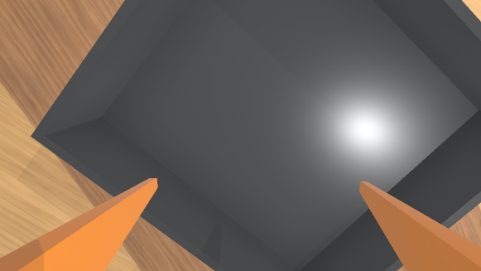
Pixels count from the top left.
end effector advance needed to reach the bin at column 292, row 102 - 0.088 m
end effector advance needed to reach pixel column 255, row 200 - 0.090 m
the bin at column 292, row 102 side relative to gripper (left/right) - right
